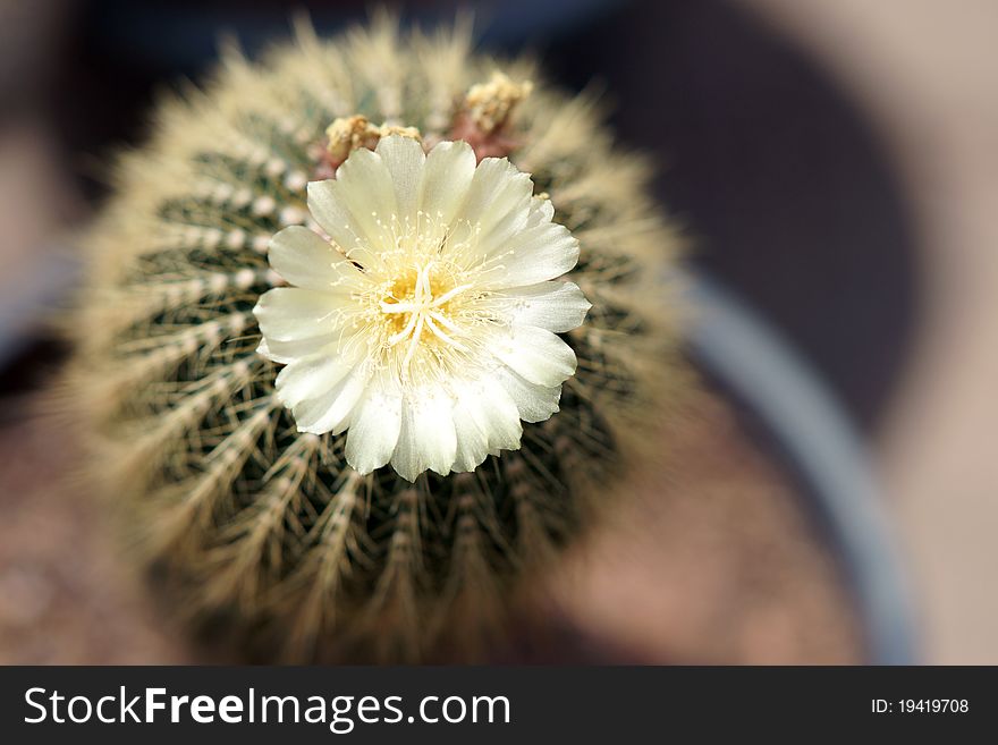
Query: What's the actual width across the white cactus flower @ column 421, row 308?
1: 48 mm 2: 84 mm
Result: 1
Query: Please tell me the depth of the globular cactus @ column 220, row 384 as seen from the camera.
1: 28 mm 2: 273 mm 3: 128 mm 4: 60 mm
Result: 2
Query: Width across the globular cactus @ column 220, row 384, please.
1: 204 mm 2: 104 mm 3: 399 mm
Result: 2
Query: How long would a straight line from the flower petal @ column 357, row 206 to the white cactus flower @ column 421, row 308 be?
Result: 18 mm
